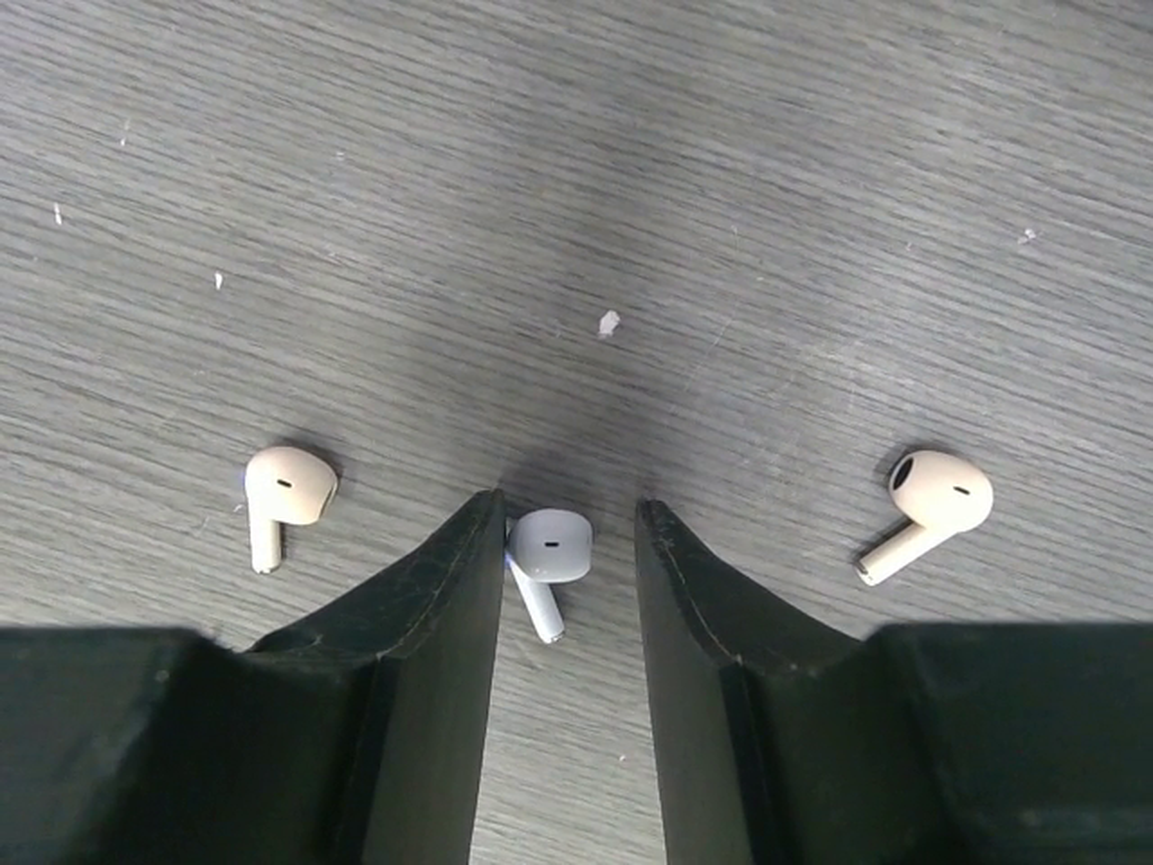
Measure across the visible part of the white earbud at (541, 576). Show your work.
True size ≈ 1.5 cm
Endpoints: (514, 576), (581, 576)
Size in the image = 581 - 514 = 67 px
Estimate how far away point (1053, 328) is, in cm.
13.6
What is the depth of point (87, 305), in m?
0.146
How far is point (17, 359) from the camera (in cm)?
15.0
